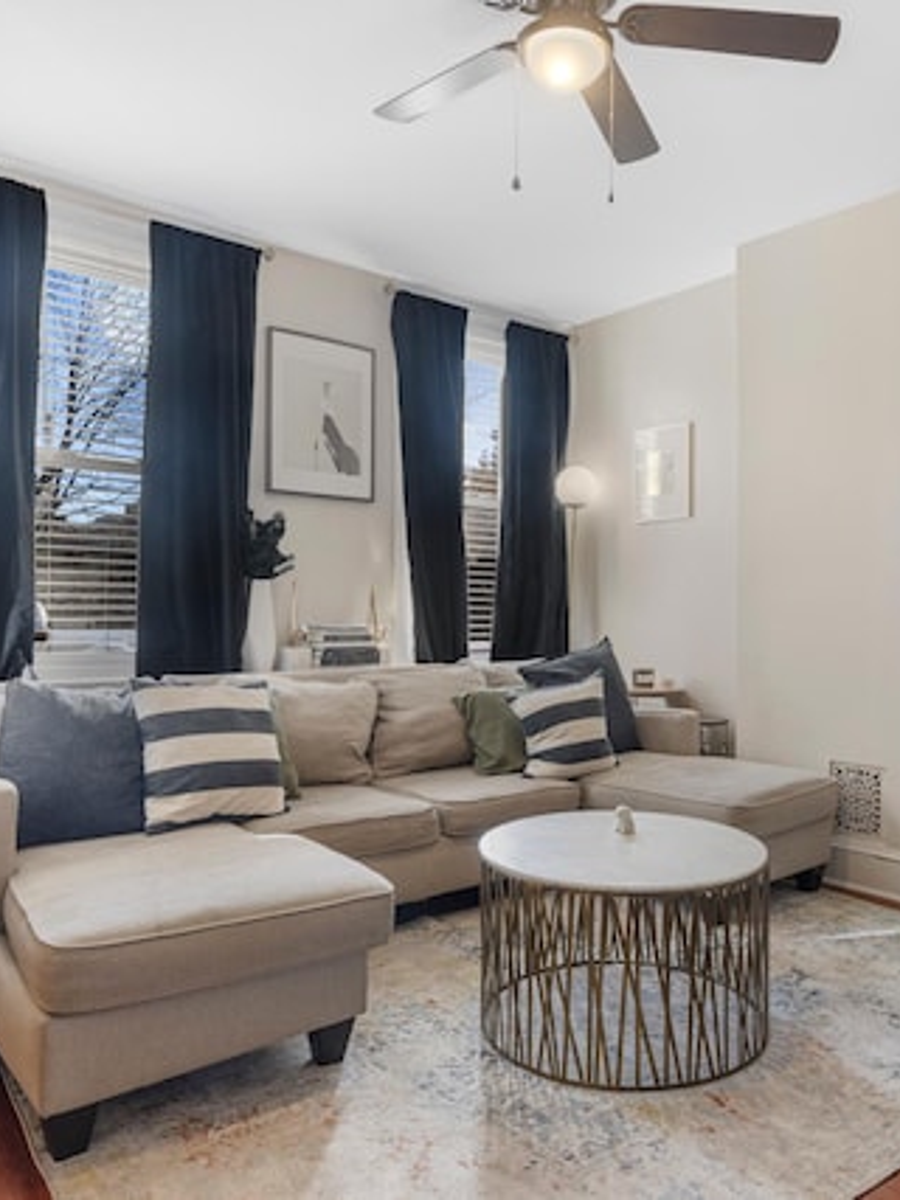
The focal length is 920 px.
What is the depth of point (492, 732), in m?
3.744
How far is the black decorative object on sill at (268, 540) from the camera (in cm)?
382.6
